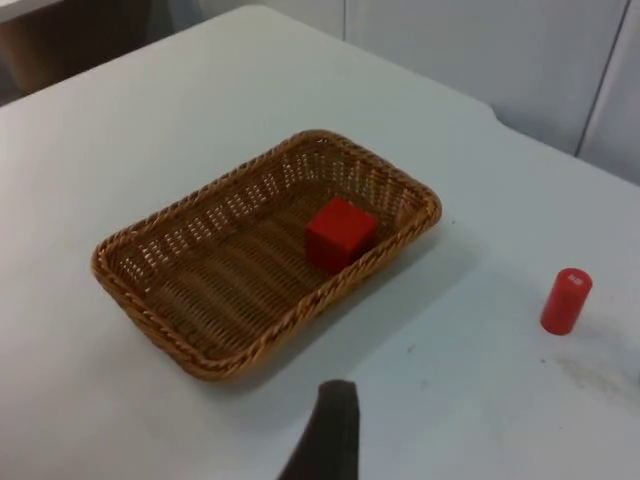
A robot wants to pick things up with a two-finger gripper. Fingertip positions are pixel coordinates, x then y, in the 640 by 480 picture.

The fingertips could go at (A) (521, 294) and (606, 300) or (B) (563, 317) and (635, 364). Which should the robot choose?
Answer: A

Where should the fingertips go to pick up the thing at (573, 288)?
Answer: [[536, 291], [594, 313]]

